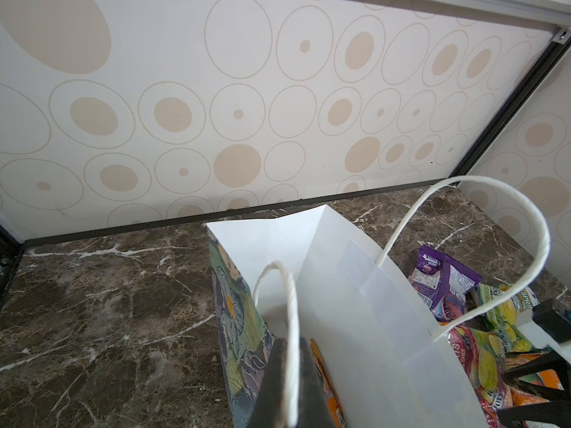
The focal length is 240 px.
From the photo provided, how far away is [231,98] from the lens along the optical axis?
0.42 meters

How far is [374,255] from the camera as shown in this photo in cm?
20.5

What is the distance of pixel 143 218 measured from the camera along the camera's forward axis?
0.53 metres

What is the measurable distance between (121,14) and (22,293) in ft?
1.39

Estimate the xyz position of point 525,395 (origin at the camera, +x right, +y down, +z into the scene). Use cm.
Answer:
(38.3, 27.0, 37.5)

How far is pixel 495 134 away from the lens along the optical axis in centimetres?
71.8

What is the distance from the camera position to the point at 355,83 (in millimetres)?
487

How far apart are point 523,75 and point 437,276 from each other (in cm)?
59.5

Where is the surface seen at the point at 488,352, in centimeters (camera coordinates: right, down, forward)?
(33.2, 21.3, 38.7)

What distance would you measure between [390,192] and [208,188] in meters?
0.51

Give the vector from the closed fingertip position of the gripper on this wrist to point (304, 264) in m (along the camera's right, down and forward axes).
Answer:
(0.020, 0.003, 0.174)

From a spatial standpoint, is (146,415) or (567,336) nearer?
(567,336)

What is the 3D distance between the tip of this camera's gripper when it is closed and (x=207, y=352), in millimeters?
339

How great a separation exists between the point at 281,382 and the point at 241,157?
0.48 m

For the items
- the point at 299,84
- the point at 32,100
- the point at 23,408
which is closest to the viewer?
the point at 23,408

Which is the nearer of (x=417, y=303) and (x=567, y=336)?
(x=417, y=303)

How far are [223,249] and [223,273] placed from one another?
0.02 m

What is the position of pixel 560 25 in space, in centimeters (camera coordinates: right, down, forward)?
(61.8, -39.6, 52.6)

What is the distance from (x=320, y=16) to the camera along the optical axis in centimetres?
38.2

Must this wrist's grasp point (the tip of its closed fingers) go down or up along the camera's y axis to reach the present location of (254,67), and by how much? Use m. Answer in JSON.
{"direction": "up", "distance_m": 0.281}

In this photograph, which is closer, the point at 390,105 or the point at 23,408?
the point at 23,408

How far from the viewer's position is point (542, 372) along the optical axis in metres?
0.32

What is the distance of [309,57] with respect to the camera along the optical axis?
0.42 metres

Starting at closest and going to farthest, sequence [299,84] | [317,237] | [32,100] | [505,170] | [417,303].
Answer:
[417,303] → [317,237] → [32,100] → [299,84] → [505,170]

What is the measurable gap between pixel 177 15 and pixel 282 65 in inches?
6.59

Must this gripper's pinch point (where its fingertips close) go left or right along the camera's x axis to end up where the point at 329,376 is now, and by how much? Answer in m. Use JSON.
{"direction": "right", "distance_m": 0.056}

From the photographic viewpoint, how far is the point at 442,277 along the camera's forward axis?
471 millimetres
